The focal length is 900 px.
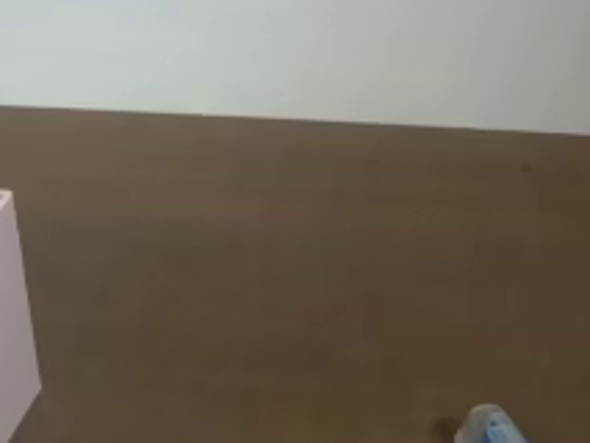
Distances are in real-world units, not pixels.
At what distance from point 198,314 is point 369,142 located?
0.222m

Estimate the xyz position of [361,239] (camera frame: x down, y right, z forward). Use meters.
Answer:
(0.010, 0.036, 0.489)

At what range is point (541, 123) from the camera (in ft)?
2.020

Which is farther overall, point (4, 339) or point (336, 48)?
point (336, 48)

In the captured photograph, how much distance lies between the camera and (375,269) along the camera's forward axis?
18.14 inches

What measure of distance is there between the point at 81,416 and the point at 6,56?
0.341m

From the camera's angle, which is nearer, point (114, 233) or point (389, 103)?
point (114, 233)

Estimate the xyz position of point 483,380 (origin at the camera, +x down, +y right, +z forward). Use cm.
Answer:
(6.8, 8.1, 38.7)

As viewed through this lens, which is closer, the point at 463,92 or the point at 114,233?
the point at 114,233

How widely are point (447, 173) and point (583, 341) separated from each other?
0.572 feet

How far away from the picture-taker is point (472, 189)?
542mm

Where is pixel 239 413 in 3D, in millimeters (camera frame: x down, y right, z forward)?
(78, -23, 364)

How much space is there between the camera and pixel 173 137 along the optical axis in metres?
0.600

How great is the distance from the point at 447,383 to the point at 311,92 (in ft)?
0.937

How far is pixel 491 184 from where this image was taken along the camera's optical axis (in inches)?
21.68

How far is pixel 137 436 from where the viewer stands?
0.350 meters

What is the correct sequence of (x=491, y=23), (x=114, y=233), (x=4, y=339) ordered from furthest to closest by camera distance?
(x=491, y=23) > (x=114, y=233) > (x=4, y=339)

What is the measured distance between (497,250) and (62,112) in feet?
1.055

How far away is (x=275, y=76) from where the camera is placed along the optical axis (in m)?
0.611

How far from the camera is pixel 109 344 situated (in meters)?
0.400

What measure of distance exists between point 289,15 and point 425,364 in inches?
11.15

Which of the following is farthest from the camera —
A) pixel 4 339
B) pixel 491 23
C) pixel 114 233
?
pixel 491 23

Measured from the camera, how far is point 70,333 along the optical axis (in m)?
0.407
